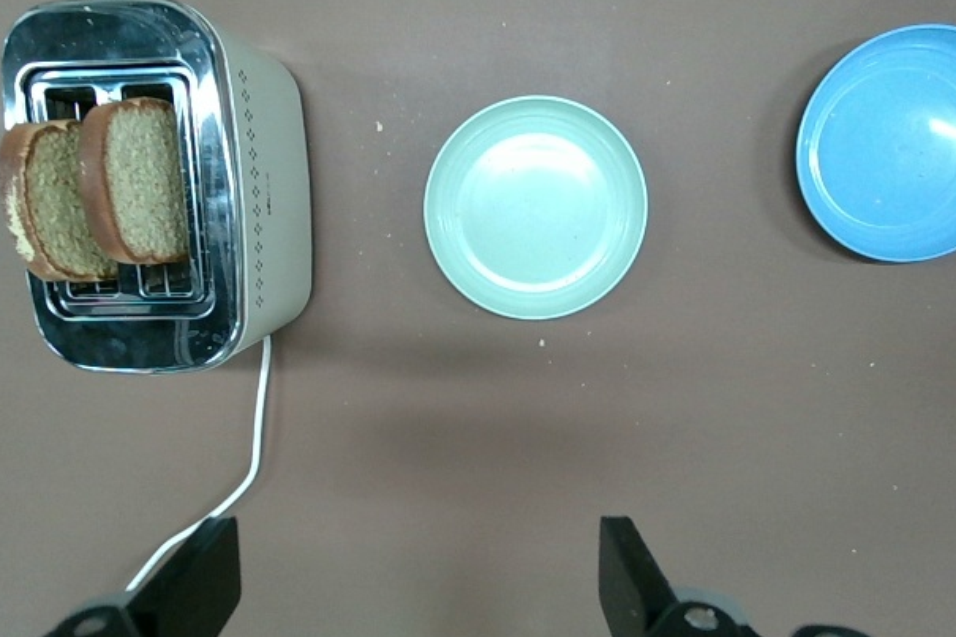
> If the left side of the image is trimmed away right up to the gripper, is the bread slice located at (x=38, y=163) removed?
Yes
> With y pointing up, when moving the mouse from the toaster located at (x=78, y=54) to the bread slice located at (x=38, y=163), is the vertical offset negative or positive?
Negative
